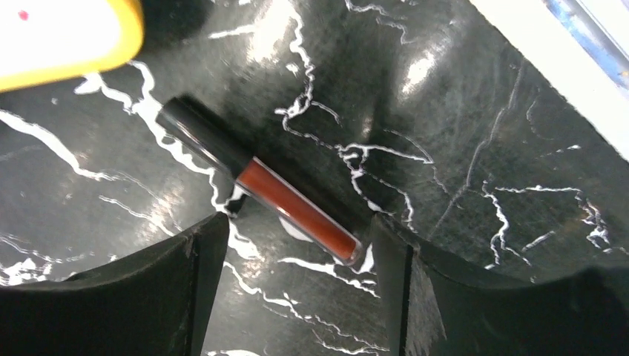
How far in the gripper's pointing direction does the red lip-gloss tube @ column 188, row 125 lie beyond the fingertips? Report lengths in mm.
18 mm
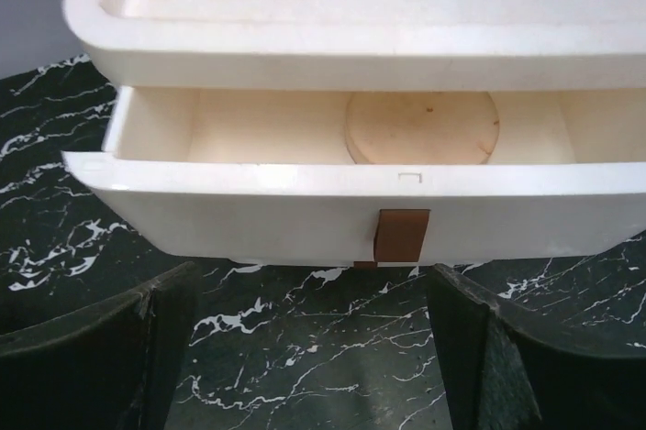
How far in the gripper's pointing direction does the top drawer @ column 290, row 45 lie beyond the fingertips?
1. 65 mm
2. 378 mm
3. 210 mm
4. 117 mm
1. 65 mm
